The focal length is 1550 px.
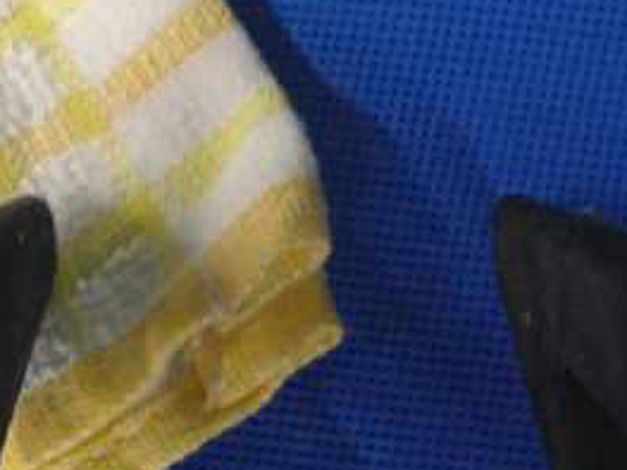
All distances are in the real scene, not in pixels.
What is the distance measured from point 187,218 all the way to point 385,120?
0.028m

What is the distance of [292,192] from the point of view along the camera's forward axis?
170 millimetres

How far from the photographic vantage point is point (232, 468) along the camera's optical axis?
7.00 inches

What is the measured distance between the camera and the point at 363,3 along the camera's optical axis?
18.7 centimetres

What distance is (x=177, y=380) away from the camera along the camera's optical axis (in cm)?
17.3

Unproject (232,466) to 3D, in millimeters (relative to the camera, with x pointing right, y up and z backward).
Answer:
(-9, -26, -178)

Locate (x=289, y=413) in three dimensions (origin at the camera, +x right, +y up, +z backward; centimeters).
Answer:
(-0.3, -2.0, -17.8)

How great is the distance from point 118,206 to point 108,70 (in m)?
0.016

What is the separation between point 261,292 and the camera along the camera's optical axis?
17.0cm

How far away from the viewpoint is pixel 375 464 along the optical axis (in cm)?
17.6

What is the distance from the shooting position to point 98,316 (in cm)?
17.1

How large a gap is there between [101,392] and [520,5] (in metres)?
0.068

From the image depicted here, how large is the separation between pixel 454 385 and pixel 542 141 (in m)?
0.030

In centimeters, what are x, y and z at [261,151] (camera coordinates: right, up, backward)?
(-0.6, 0.9, -17.2)

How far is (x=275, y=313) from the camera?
0.567 feet

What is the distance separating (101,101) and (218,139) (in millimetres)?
15

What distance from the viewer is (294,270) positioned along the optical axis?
0.170 m
